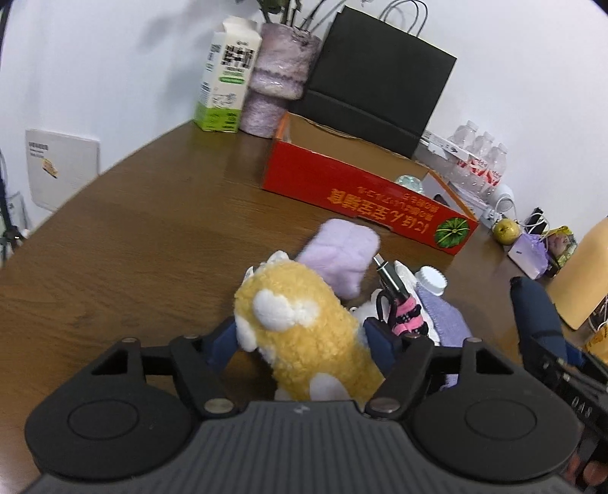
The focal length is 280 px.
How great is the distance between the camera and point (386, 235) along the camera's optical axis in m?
0.38

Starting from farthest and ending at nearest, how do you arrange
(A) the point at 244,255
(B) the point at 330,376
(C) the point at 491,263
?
(C) the point at 491,263 > (A) the point at 244,255 > (B) the point at 330,376

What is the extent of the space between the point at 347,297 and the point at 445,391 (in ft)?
0.57

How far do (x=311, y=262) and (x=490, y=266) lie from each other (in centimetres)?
41.9

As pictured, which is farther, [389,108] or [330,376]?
[389,108]

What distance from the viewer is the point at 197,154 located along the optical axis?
39.7 centimetres

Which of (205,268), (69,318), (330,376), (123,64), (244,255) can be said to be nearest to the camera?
(330,376)

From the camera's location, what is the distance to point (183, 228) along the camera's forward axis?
25.6cm

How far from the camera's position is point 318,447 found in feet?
0.15

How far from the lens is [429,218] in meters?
0.38

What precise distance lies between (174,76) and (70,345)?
0.68 m

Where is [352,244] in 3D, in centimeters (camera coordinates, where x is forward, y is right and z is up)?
(24.0, 4.3, 0.7)

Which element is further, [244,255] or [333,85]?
[333,85]

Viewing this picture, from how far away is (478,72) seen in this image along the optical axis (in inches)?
19.76

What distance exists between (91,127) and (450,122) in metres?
1.02

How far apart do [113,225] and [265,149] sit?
33.6 cm

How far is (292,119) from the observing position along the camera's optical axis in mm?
507

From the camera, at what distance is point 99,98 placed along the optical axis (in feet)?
1.86

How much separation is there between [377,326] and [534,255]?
0.63 metres

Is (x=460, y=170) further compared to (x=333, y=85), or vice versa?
(x=460, y=170)

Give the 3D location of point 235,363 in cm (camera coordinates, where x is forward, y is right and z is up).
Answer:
(17.1, -4.4, -7.2)

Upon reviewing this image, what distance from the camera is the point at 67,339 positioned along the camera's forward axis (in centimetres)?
13.1

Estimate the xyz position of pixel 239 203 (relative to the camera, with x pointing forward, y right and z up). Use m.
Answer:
(0.323, -0.073, 0.059)
